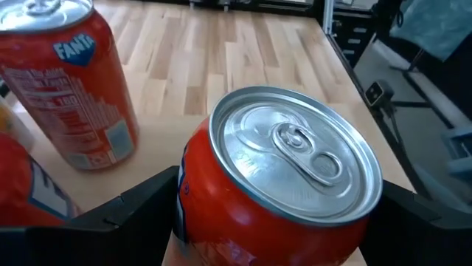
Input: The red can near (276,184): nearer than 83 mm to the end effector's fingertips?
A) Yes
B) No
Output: A
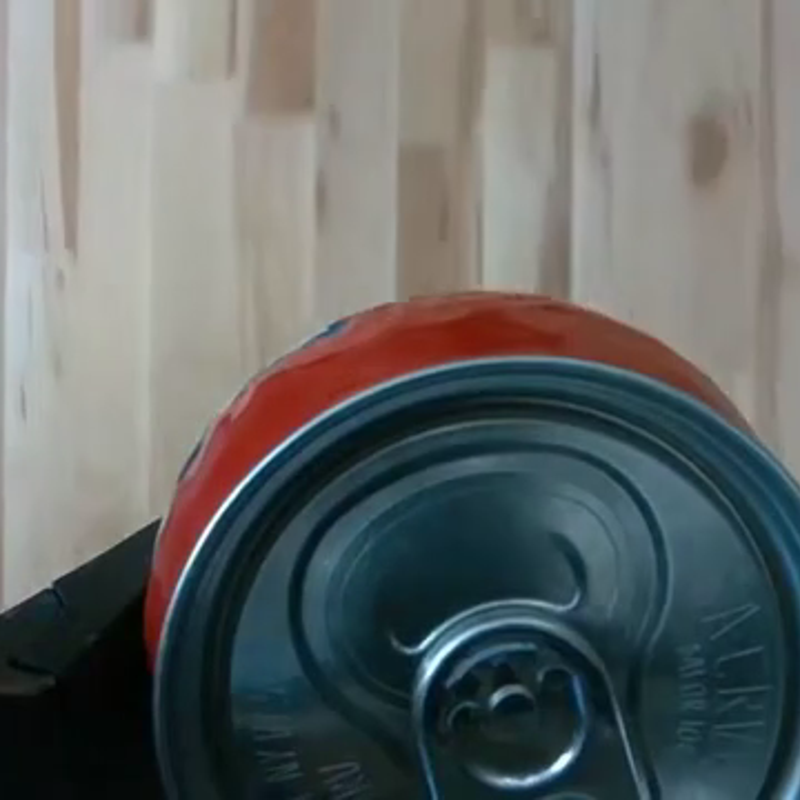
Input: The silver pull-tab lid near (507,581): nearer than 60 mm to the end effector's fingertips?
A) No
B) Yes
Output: B
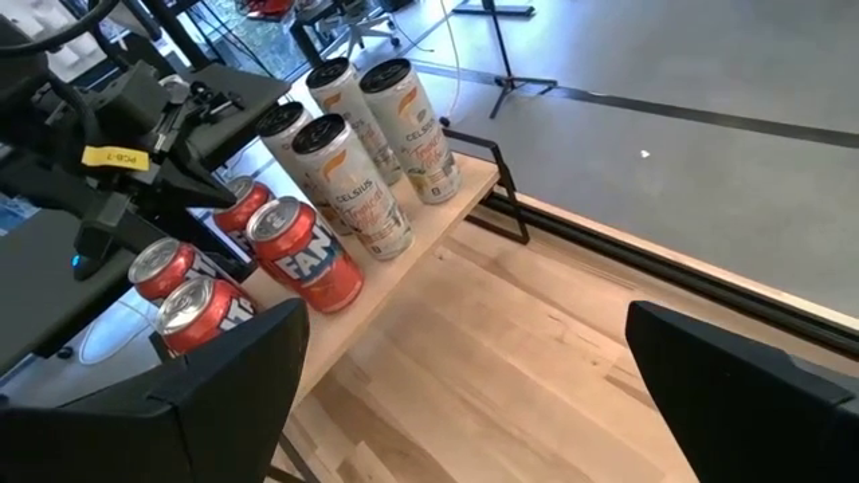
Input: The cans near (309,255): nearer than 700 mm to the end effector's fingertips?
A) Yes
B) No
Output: A
